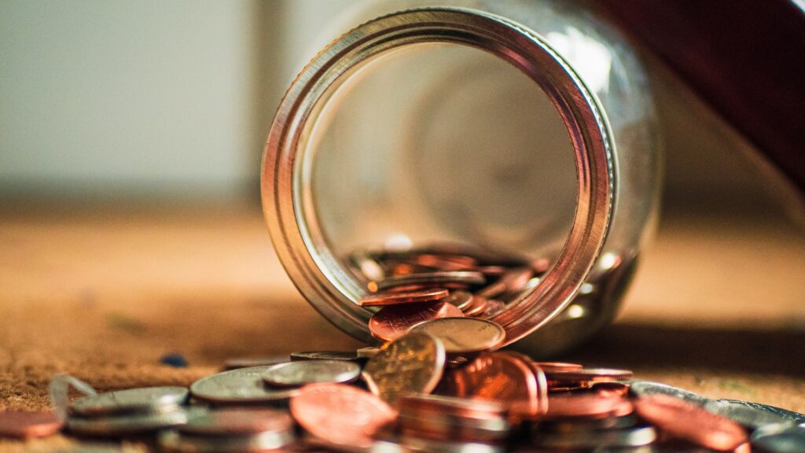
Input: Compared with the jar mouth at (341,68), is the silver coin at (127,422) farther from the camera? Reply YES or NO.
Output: NO
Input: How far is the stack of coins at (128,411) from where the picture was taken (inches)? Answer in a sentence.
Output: The distance between the lens and the stack of coins at (128,411) is 8.2 inches.
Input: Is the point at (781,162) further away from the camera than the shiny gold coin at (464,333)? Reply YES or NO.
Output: YES
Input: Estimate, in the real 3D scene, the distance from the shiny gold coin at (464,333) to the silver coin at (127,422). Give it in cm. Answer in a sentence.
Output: The straight-line distance between the shiny gold coin at (464,333) and the silver coin at (127,422) is 6.7 centimeters.
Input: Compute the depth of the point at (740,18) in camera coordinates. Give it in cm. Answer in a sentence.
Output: The distance from the camera to the point at (740,18) is 26.9 centimeters.
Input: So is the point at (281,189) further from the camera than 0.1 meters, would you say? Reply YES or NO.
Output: YES
